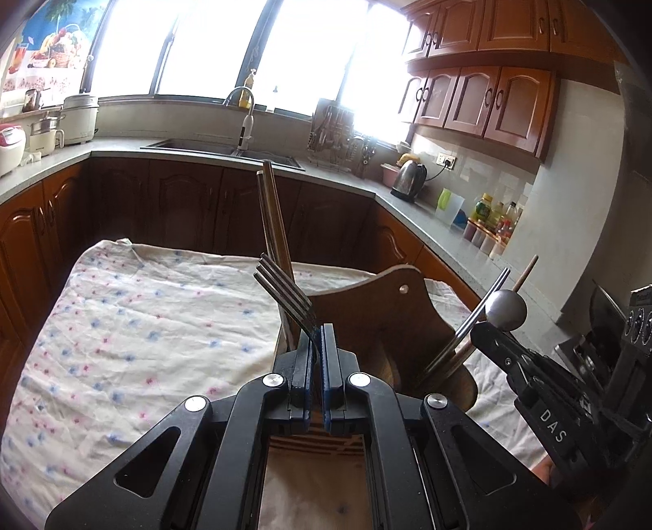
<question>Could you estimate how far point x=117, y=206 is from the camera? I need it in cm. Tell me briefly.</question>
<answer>Point x=117, y=206 has a depth from the camera of 91.8 cm.</answer>
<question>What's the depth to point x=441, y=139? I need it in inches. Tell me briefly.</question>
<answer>The estimated depth of point x=441, y=139 from the camera is 54.6 in.</answer>
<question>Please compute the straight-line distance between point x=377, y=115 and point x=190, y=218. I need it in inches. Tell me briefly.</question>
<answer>The vector from point x=377, y=115 to point x=190, y=218 has a length of 59.6 in.</answer>
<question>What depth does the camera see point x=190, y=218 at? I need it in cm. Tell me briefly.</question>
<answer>The camera sees point x=190, y=218 at a depth of 105.8 cm.</answer>
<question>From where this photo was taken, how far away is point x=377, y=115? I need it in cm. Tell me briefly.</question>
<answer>The distance between the lens and point x=377, y=115 is 161.1 cm.</answer>
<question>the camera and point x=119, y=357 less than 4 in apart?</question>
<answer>nope</answer>
